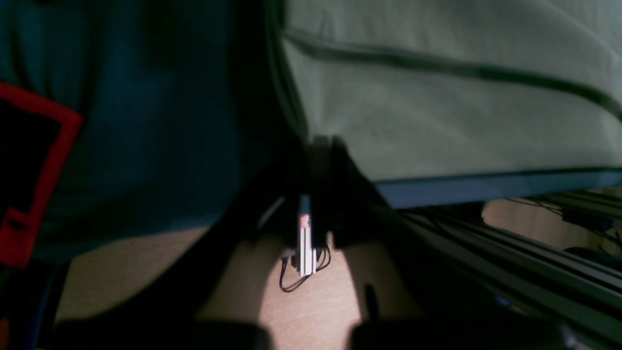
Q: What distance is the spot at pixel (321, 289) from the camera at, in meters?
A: 1.052 meters.
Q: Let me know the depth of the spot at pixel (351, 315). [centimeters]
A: 114.2 centimeters.
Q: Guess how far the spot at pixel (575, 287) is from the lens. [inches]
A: 9.6 inches.
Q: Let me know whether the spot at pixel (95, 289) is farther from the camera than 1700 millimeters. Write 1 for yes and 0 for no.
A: 0
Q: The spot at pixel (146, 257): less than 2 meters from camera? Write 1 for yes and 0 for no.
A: 1
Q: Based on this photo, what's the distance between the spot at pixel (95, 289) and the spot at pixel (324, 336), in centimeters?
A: 83.6 centimeters.
